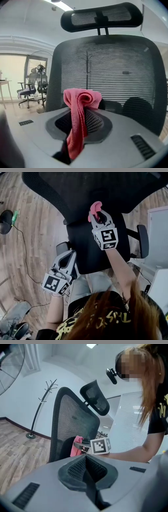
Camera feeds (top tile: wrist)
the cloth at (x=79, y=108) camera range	8.3 centimeters.
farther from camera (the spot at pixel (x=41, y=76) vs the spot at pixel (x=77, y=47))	The spot at pixel (x=41, y=76).
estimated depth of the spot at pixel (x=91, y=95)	9.0 centimeters.
